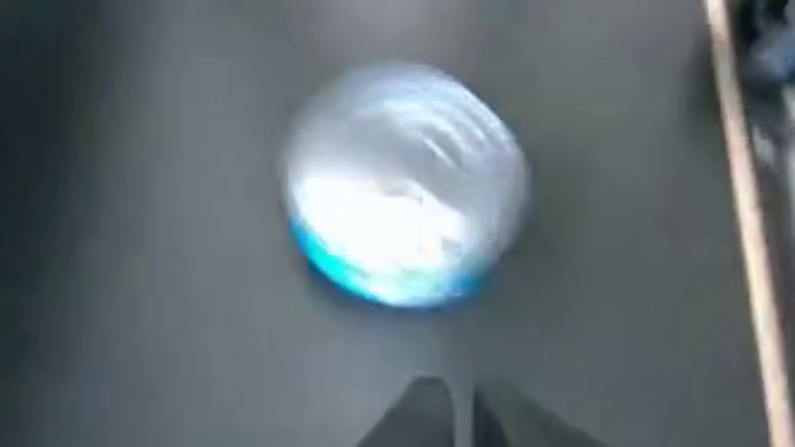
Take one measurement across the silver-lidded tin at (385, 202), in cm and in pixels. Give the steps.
Real size ≈ 9.4 cm
Opposite edges: (328, 274), (472, 94)
Size in the image = √((472 - 328)² + (274 - 94)²) = 231 px
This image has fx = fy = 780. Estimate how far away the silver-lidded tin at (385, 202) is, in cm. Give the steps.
Distance from the camera = focal length · real size / size in the image = 780 · 9.4 / 231 = 31.7 cm
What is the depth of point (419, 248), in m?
0.298
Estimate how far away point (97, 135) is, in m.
0.326
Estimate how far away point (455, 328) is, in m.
0.313
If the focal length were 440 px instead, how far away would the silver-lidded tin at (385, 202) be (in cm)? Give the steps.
Distance from the camera = focal length · real size / size in the image = 440 · 9.4 / 231 = 17.9 cm
